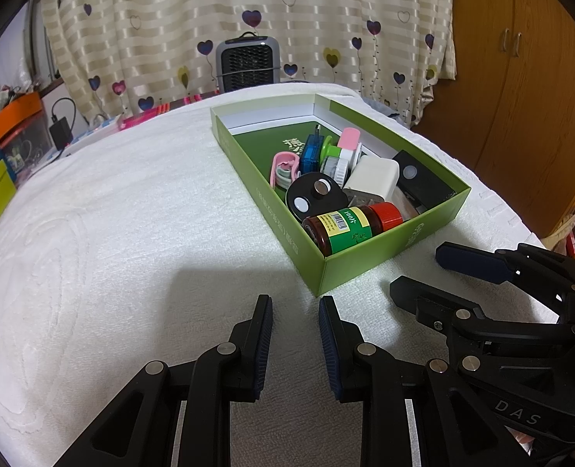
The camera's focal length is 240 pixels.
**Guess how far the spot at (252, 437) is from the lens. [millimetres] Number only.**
78

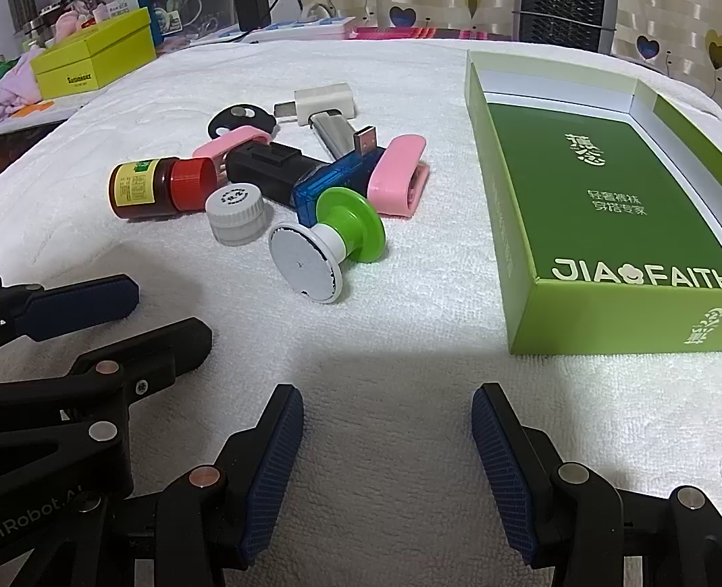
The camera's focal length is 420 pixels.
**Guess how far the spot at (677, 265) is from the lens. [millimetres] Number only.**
149

